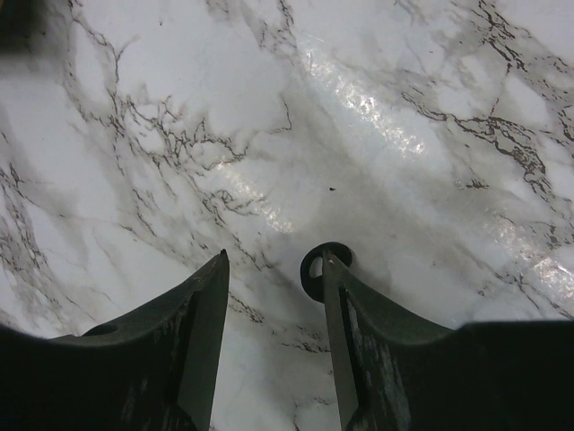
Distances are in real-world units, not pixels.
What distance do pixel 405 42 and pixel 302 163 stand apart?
6.6 centimetres

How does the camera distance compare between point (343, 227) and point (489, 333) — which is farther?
point (343, 227)

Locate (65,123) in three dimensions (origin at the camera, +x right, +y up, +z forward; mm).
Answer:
(-135, 57, 211)

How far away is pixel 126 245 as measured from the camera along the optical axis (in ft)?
0.665

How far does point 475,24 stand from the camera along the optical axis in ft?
0.447

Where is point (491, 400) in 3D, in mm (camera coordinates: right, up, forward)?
(19, -17, 33)

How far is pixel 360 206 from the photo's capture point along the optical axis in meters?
0.157

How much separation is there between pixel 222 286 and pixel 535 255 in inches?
4.83

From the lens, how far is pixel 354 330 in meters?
0.084

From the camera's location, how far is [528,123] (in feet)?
0.437

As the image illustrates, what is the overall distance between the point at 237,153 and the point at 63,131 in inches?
4.72

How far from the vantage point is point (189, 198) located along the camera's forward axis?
0.186m

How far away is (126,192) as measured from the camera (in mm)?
199

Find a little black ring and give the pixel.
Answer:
(313, 270)

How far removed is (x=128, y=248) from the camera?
20.2 centimetres

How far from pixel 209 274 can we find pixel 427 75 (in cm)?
11.7

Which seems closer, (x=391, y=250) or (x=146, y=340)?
(x=146, y=340)

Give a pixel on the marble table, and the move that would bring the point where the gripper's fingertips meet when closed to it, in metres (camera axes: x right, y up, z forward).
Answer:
(404,135), offset (0.055, 0.054, -0.001)

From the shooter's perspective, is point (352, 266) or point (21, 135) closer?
point (352, 266)
